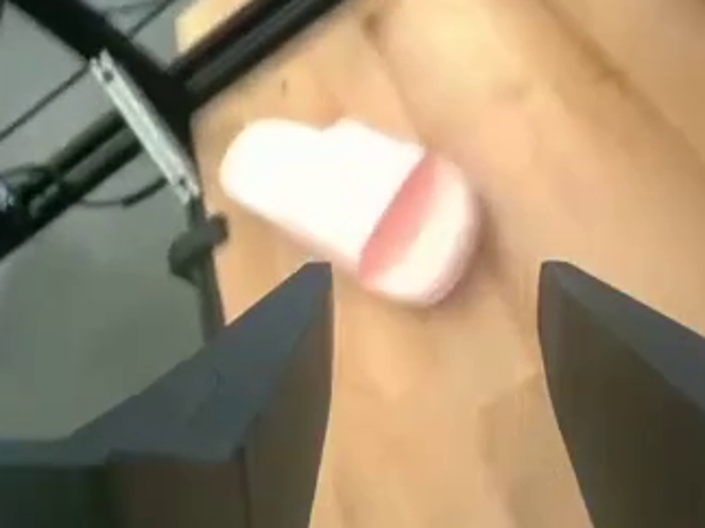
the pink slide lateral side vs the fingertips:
left
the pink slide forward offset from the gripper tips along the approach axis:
32.4cm
